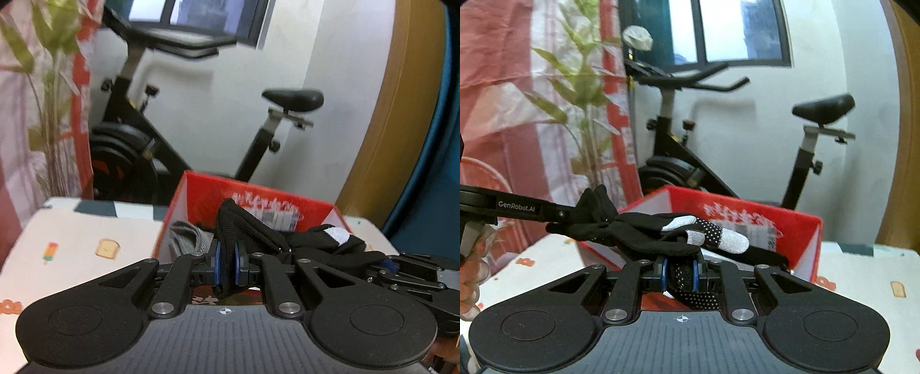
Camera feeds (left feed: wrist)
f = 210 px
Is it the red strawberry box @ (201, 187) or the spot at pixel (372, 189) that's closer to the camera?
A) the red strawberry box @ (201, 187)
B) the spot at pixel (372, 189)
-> A
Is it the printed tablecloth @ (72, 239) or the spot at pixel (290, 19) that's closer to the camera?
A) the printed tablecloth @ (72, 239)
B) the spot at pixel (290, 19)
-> A
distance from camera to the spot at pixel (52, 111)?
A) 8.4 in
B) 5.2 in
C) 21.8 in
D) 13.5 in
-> D
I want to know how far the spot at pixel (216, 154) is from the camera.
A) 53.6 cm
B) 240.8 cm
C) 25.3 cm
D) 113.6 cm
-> D
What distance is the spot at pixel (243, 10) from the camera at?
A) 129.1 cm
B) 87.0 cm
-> B
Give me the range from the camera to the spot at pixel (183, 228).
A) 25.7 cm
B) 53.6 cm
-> A
